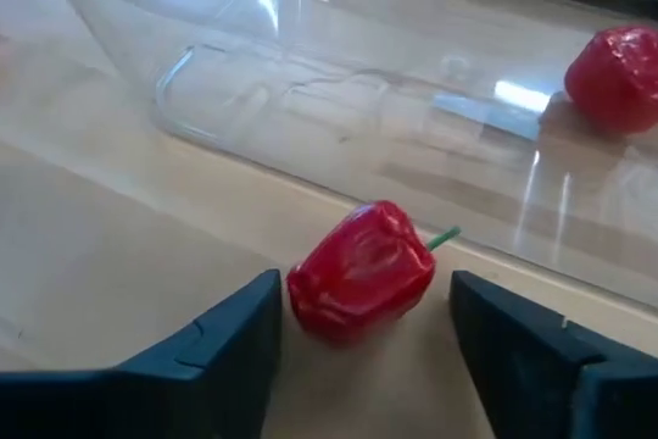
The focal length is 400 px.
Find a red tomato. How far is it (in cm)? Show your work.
Position in the image: (623, 87)
Edge pixels: (608, 29), (634, 132)
Size in pixels = sqrt((634 - 608)^2 + (132 - 29)^2) = 106 px
Real size ≈ 3.6 cm
Depth = focal length * real size / size in pixels = 400 * 3.6 / 106 = 13.6 cm
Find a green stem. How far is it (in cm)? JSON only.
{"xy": [455, 231], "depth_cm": 12.5}
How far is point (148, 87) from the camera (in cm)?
15.4
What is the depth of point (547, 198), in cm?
13.3
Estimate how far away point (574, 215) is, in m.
0.130
